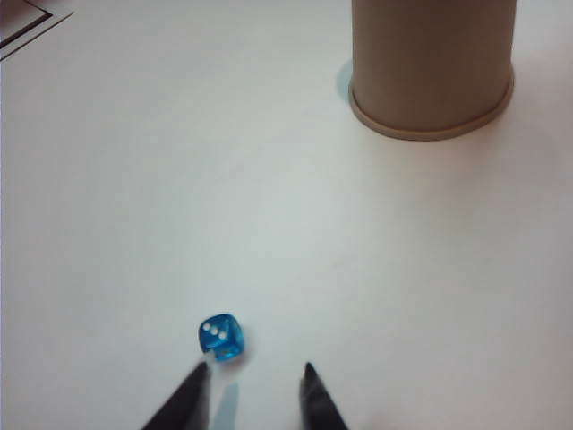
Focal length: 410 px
Query: Looking at the image, does the tiny glossy blue die sit to the right of the end effector?
Result: No
Query: What forward advance puts the fingertips level with the tiny glossy blue die (cm)? Leave out the unit.
Result: 3.0
